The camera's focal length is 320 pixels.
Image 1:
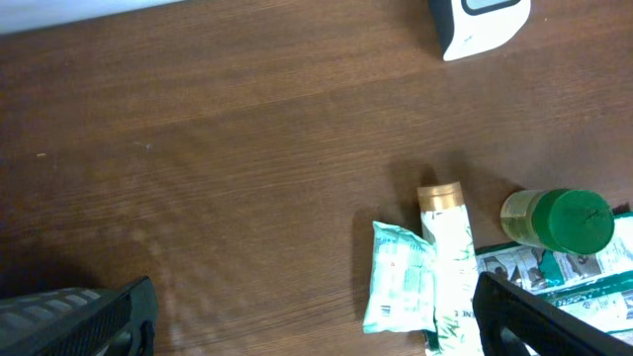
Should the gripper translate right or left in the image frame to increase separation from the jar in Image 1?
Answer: left
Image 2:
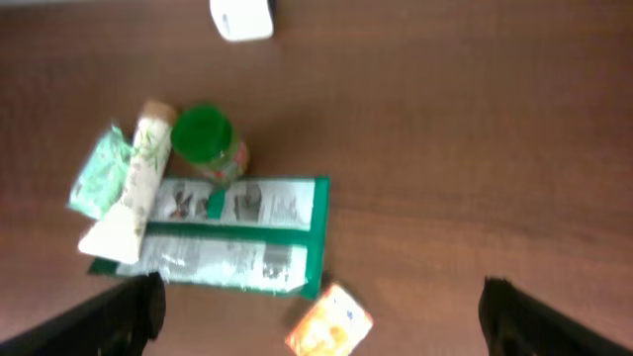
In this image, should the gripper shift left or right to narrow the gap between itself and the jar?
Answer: left
